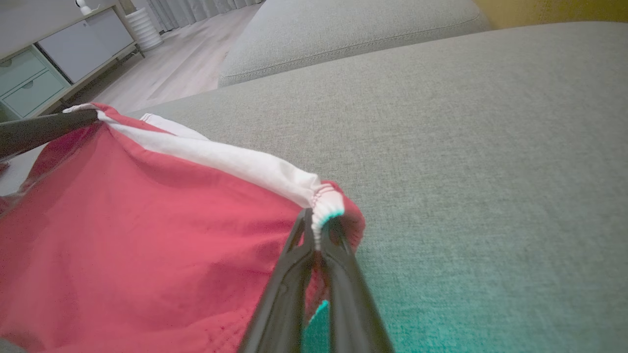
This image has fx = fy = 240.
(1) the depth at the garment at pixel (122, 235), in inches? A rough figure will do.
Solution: It's 6 in away.
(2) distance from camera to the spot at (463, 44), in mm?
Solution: I'd say 255 mm.
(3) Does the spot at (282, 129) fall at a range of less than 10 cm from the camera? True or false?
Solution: False
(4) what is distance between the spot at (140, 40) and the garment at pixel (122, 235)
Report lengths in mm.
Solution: It's about 3532 mm.
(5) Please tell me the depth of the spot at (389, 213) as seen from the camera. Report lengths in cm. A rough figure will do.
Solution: I'd say 13 cm.
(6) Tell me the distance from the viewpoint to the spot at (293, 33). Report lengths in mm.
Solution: Estimated at 478 mm.
